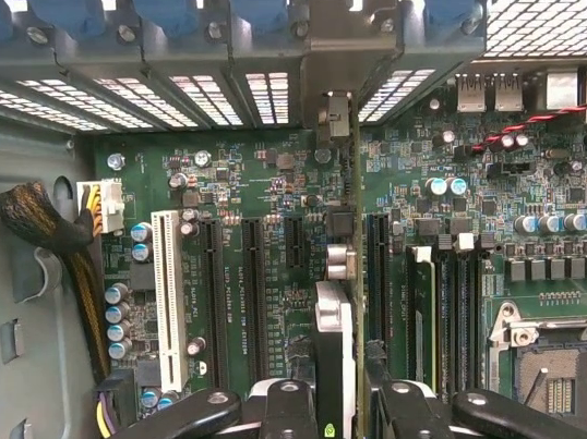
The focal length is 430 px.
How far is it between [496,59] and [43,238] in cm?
18.7

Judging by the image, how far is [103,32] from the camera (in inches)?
3.91

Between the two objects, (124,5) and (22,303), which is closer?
(124,5)

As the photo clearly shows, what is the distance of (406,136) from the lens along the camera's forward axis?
0.694 ft

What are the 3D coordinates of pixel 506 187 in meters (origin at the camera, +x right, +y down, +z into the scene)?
(0.108, -0.016, 0.213)

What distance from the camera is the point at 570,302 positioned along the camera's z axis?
0.706 ft

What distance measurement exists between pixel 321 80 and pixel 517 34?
8.1cm

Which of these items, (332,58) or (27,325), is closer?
(332,58)

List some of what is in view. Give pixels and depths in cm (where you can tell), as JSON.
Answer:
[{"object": "green motherboard", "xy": [247, 165], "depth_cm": 21.2}, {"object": "gpu", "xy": [333, 351]}]

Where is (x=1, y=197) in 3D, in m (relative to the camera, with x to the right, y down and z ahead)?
(-0.098, -0.007, 0.147)

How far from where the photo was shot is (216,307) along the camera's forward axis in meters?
0.21

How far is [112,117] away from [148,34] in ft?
0.26

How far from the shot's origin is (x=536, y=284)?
21.5 cm

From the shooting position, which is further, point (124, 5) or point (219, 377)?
point (219, 377)

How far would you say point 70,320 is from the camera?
196 mm

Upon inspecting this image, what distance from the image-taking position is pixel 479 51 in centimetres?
10.4

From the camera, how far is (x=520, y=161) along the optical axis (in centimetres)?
21.1
